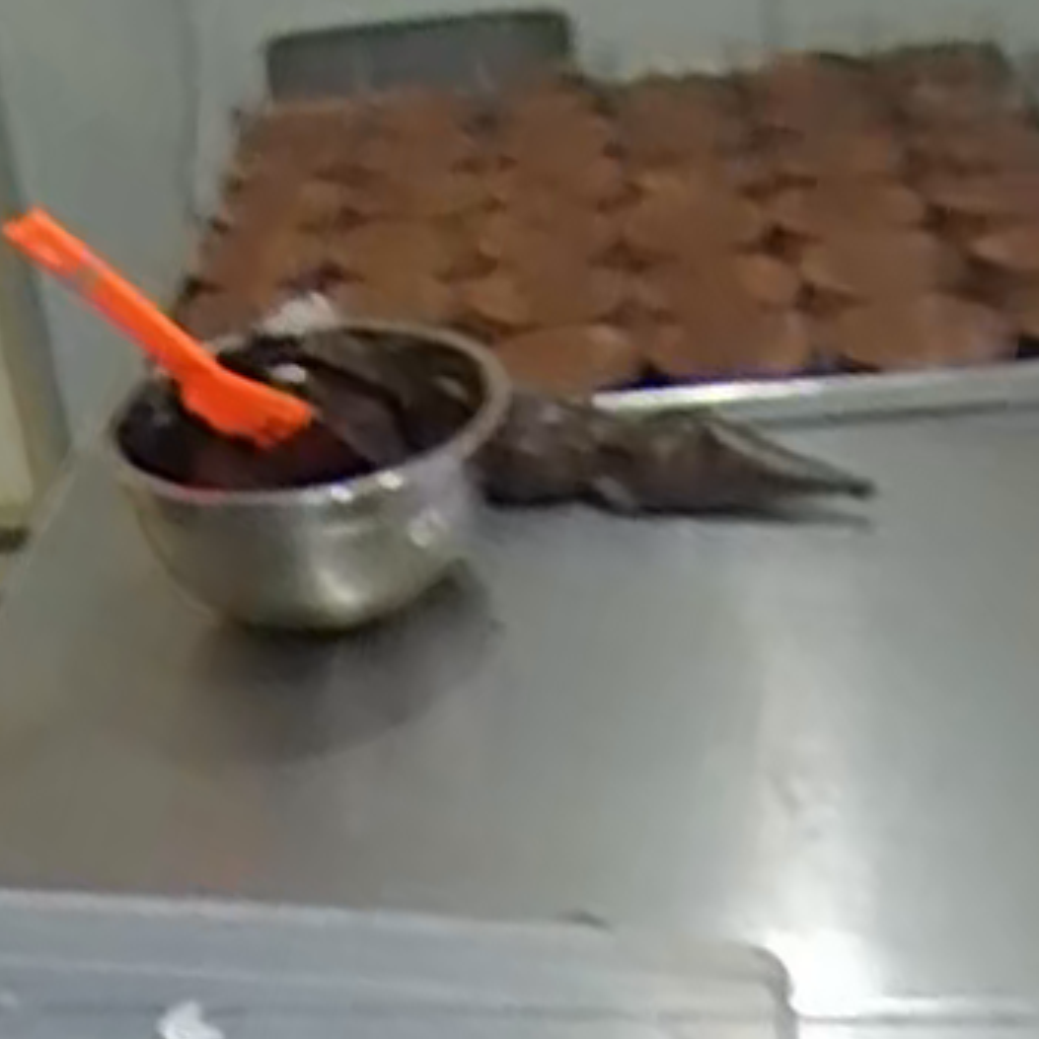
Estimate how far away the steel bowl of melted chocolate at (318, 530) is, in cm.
92.6
